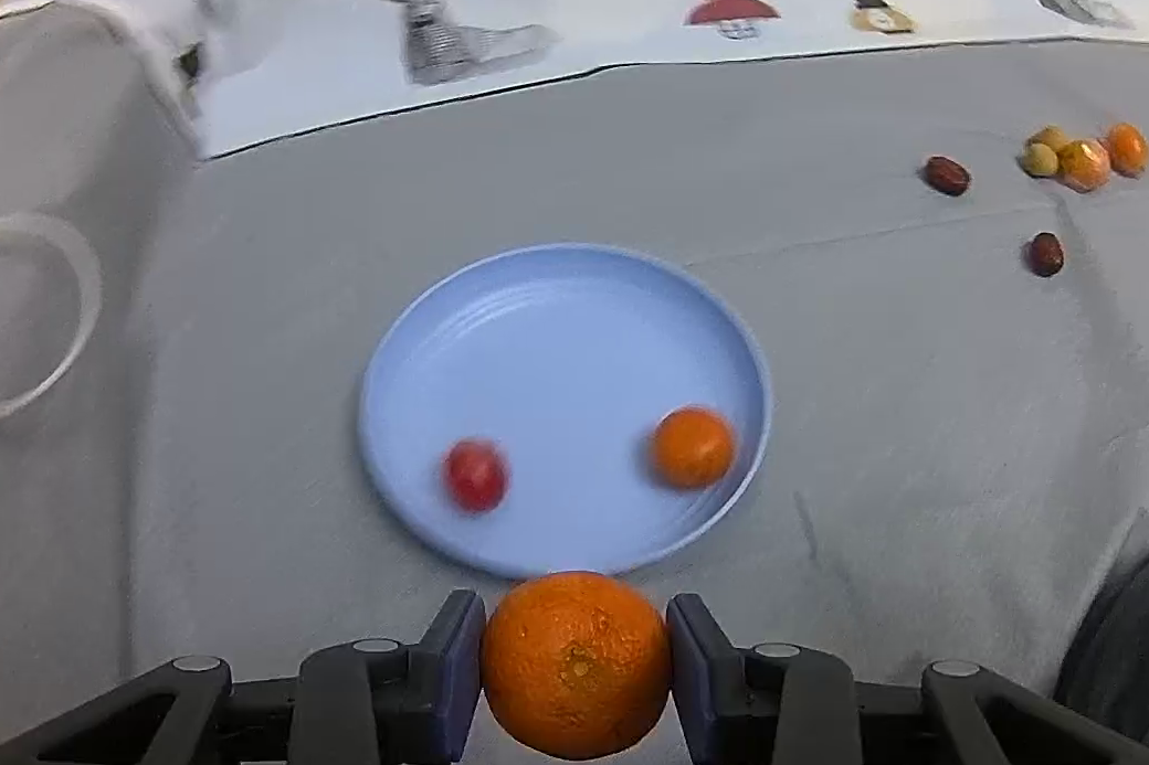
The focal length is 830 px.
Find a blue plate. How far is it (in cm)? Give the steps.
Pixel: (551, 351)
Edges: (359, 421), (770, 398)
Apparent size = sqrt((770 - 359)^2 + (421 - 398)^2) = 412 px
True size ≈ 20.3 cm
Depth = focal length * true size / apparent size = 830 * 20.3 / 412 = 40.9 cm
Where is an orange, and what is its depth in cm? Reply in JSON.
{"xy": [577, 655], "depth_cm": 12.8}
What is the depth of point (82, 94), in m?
0.409
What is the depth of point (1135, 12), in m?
0.674
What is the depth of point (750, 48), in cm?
62.1
